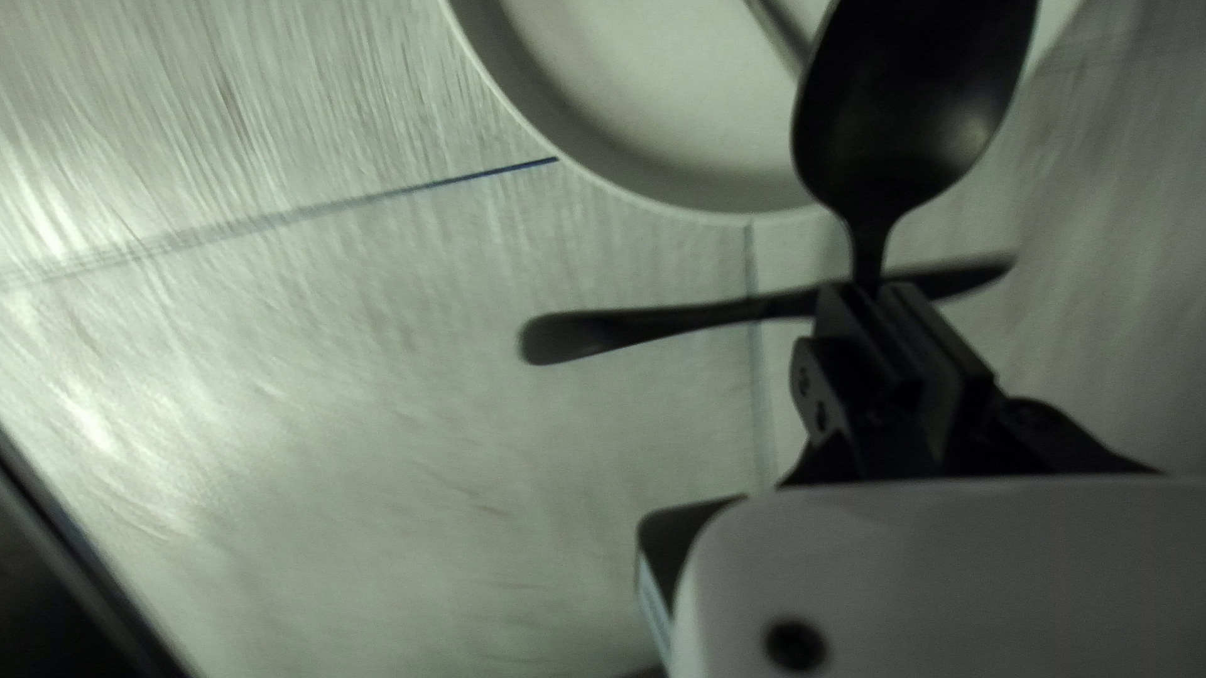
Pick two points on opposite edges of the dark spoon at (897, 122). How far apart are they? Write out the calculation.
Actual size ≈ 3.9 cm
Endpoints: (801, 86), (981, 154)
Size in pixels = √((981 − 801)² + (154 − 86)²) = 192 px
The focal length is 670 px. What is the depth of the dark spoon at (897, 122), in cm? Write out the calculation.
Depth = focal length × actual size / size in pixels = 670 × 3.9 / 192 = 13.6 cm
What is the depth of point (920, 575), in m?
0.072
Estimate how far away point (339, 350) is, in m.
0.275
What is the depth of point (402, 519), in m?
0.321
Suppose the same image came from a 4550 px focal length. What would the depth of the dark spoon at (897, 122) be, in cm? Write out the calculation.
Depth = focal length × actual size / size in pixels = 4550 × 3.9 / 192 = 92.4 cm
